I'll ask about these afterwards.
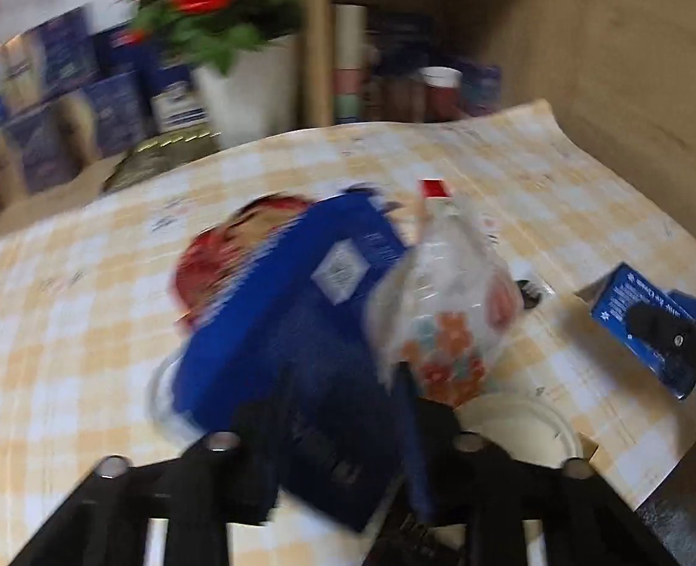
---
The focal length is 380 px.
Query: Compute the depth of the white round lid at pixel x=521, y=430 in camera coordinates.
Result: In this image, the depth of the white round lid at pixel x=521, y=430 is roughly 190 mm.
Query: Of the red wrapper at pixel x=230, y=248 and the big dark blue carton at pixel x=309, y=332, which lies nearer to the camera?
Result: Comparing the red wrapper at pixel x=230, y=248 and the big dark blue carton at pixel x=309, y=332, the smaller distance from the camera belongs to the big dark blue carton.
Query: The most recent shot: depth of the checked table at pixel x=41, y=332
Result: The distance between the camera and the checked table at pixel x=41, y=332 comes out to 278 mm.
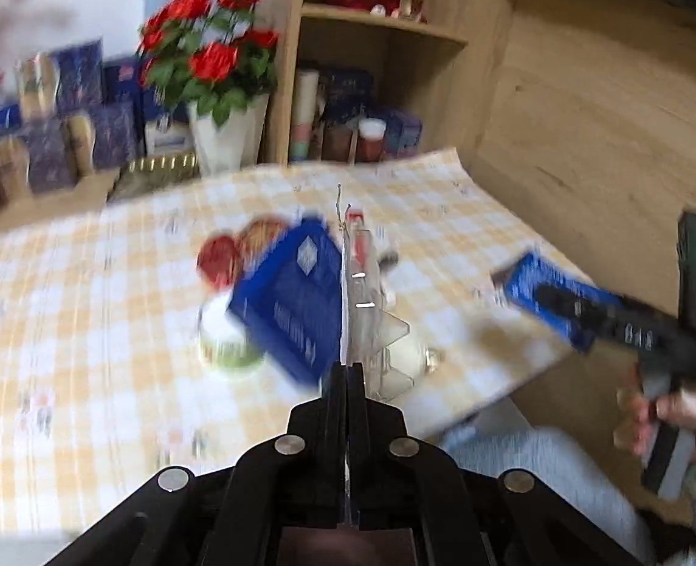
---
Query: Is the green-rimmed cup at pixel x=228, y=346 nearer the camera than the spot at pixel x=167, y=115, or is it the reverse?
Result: In this photo, of the green-rimmed cup at pixel x=228, y=346 and the spot at pixel x=167, y=115, the one closer to the camera is the green-rimmed cup at pixel x=228, y=346.
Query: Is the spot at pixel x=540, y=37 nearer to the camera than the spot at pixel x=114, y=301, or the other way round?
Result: Out of the spot at pixel x=114, y=301 and the spot at pixel x=540, y=37, closest to the camera is the spot at pixel x=114, y=301.
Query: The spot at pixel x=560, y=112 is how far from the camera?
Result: Seen from the camera, the spot at pixel x=560, y=112 lies at a depth of 676 mm.
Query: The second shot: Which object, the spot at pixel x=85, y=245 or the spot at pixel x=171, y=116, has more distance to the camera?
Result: Looking at the spot at pixel x=85, y=245 and the spot at pixel x=171, y=116, the one further back is the spot at pixel x=171, y=116.
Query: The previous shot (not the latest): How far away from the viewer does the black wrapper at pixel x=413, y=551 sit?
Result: The black wrapper at pixel x=413, y=551 appears at a camera distance of 161 mm.
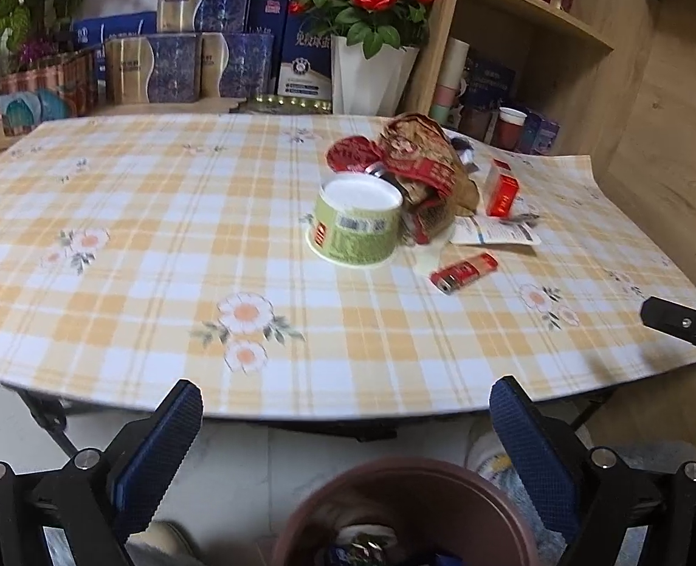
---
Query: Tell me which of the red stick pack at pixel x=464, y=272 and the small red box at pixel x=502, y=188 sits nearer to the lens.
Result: Of the red stick pack at pixel x=464, y=272 and the small red box at pixel x=502, y=188, the one in front from the camera's view is the red stick pack.
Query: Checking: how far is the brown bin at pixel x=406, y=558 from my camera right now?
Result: Along the camera's viewing axis, the brown bin at pixel x=406, y=558 is 426 mm out.
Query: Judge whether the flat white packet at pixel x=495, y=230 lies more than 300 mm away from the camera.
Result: yes
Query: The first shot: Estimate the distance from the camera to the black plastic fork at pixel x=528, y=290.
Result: The depth of the black plastic fork at pixel x=528, y=290 is 314 mm.
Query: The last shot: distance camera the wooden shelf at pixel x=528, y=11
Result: The estimated depth of the wooden shelf at pixel x=528, y=11 from the camera is 612 mm.
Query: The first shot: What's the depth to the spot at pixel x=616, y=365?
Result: The distance between the camera and the spot at pixel x=616, y=365 comes out to 257 mm.
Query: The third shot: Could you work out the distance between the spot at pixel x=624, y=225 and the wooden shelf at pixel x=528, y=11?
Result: Measured in 3D, the distance from the spot at pixel x=624, y=225 to the wooden shelf at pixel x=528, y=11 is 521 mm.
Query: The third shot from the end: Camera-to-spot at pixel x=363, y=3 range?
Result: In camera coordinates, the spot at pixel x=363, y=3 has a depth of 676 mm.
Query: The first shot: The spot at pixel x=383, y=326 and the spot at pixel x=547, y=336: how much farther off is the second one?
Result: The distance from the camera to the spot at pixel x=547, y=336 exceeds that to the spot at pixel x=383, y=326 by 88 mm.
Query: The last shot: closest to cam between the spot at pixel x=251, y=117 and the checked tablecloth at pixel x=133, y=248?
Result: Between the spot at pixel x=251, y=117 and the checked tablecloth at pixel x=133, y=248, the lens is nearest to the checked tablecloth at pixel x=133, y=248.
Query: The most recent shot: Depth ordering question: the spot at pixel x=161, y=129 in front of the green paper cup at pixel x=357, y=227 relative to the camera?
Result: no
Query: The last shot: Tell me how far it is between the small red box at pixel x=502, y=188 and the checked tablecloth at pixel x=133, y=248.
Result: As the crow flies, the small red box at pixel x=502, y=188 to the checked tablecloth at pixel x=133, y=248 is 407 mm.
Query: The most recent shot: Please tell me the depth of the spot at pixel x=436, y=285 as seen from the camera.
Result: The distance from the camera to the spot at pixel x=436, y=285 is 323 mm.
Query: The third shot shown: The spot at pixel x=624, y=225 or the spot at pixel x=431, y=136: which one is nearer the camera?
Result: Of the spot at pixel x=431, y=136 and the spot at pixel x=624, y=225, the one nearer the lens is the spot at pixel x=431, y=136.
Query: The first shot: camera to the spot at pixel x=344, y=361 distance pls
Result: The z-distance from the camera to the spot at pixel x=344, y=361 is 177 mm.
